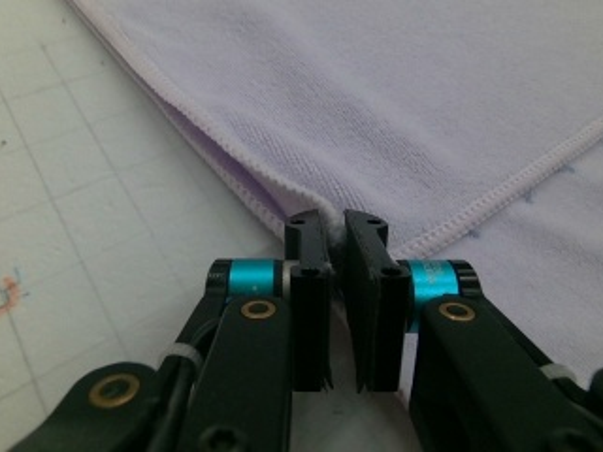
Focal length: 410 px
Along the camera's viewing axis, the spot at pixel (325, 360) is 80 mm out.
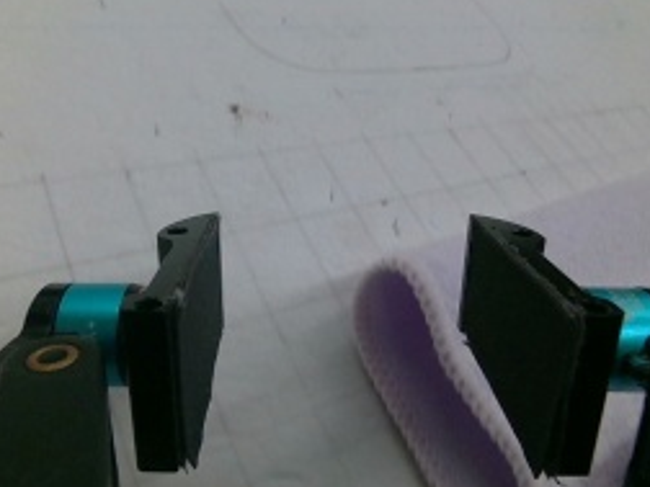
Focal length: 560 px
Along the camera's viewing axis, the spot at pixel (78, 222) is 125 mm out.
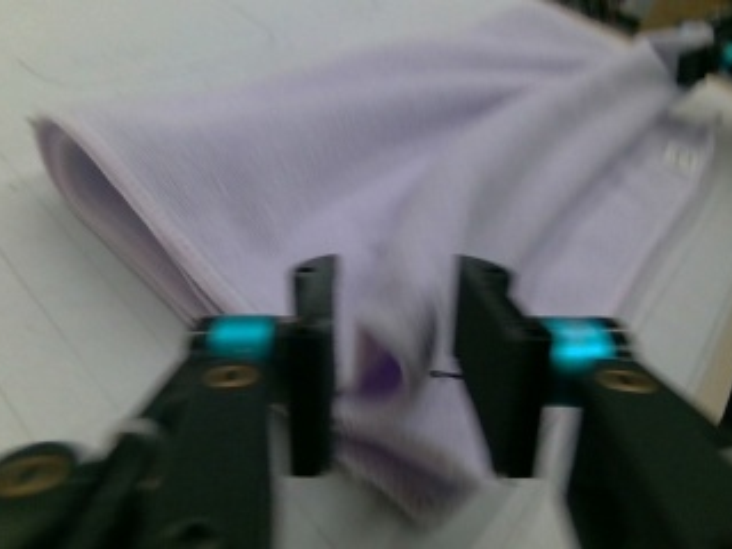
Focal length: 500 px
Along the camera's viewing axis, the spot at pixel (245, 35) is 304 mm out.
